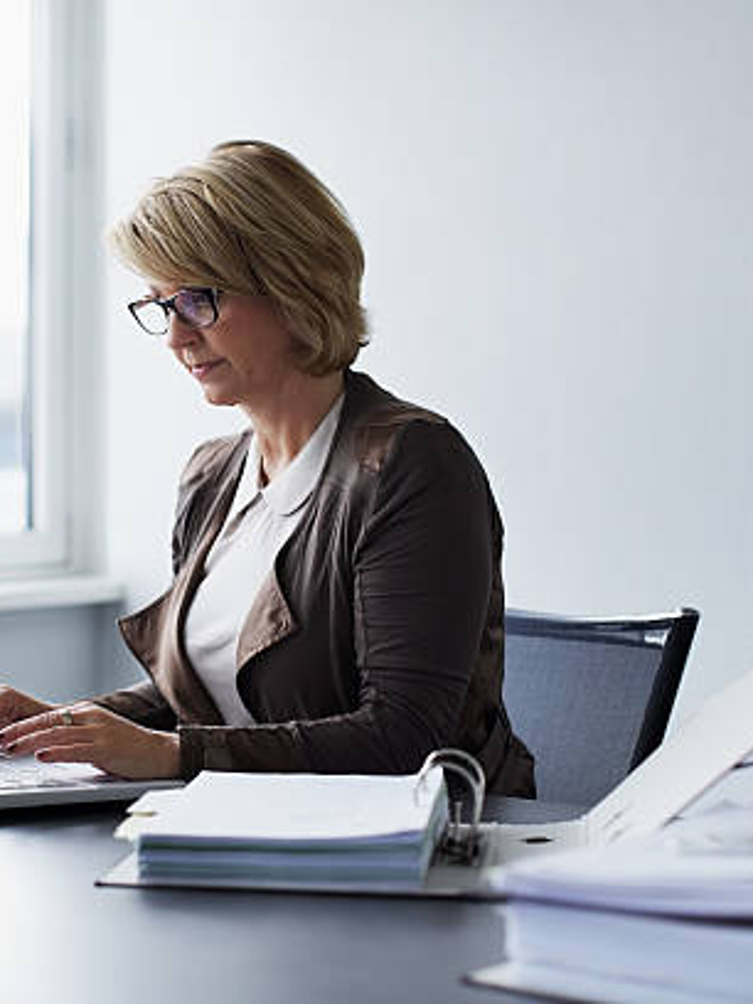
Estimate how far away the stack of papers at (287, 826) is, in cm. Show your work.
Edge pixels: (128, 837), (444, 831)
True size ≈ 21.5 cm
Size in the image = √((444 - 128)² + (837 - 831)²) = 316 px
Focal length ≈ 1710 px
Depth = focal length × true size / size in the image = 1710 × 21.5 / 316 = 116.3 cm
